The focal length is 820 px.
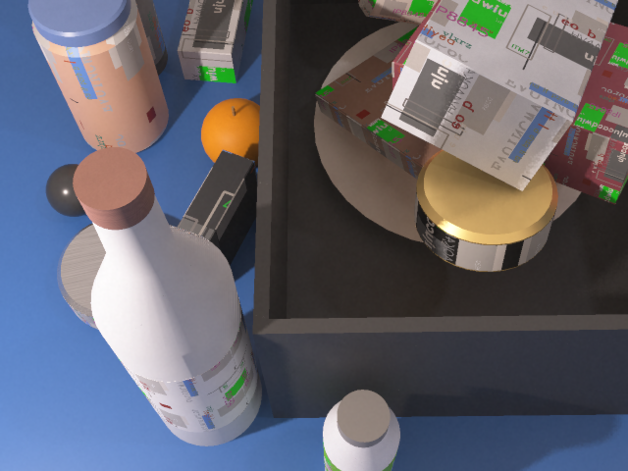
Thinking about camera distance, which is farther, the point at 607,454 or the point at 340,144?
the point at 340,144

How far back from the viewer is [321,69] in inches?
28.84

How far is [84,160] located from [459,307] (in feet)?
1.189

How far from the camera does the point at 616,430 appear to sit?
0.581 metres

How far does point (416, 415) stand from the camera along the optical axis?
0.586 metres

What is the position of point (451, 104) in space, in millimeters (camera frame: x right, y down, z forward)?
(79, -75, 467)

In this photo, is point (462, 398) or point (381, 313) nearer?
point (462, 398)

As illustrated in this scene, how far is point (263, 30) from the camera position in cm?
53.8

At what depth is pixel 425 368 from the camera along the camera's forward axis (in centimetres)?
49.2

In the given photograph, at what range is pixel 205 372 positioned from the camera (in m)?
0.452

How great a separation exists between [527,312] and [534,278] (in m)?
0.030

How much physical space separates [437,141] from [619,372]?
0.590ft

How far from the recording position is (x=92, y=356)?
2.019ft

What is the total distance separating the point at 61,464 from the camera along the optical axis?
1.898ft

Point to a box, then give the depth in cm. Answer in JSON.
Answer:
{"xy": [225, 204], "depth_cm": 59.3}

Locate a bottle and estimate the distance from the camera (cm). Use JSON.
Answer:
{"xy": [360, 434], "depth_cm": 45.7}

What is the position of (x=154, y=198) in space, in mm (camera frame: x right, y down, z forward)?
(-68, -16, 347)

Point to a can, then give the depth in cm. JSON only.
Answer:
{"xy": [482, 215], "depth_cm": 48.2}

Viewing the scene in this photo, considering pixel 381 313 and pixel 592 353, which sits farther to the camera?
pixel 381 313

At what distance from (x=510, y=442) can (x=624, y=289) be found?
0.151 meters
